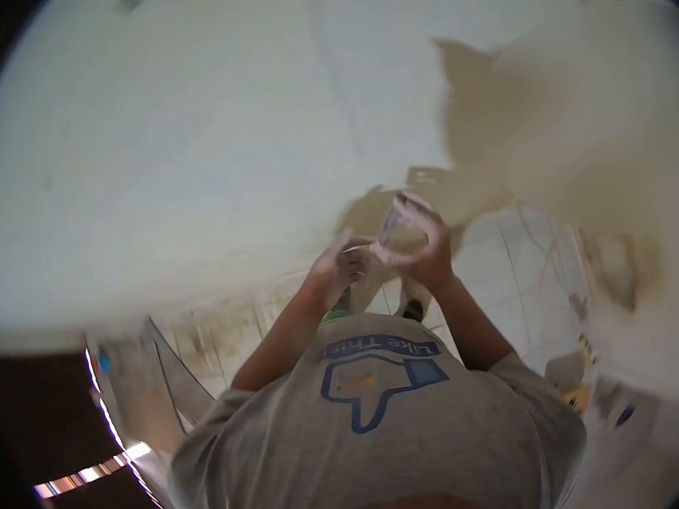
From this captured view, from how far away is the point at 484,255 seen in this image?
4.586 feet

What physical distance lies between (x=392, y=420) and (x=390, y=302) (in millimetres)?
1212

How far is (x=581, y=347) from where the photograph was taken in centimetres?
80.9

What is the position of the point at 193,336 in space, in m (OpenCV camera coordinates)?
(-1.003, 0.556, 1.516)

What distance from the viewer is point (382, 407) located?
22.8 cm

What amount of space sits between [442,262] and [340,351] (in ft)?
0.65

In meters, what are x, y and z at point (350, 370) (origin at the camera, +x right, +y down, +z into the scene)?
(0.012, 0.145, 0.304)

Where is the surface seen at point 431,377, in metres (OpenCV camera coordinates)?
(0.107, 0.147, 0.272)

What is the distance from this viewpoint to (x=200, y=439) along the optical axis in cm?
18.8

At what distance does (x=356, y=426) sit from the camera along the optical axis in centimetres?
20.5

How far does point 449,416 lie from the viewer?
19.7 centimetres

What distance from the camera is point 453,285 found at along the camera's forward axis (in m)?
0.36

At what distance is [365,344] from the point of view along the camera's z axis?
1.191 feet

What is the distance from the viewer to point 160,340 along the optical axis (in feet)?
4.97
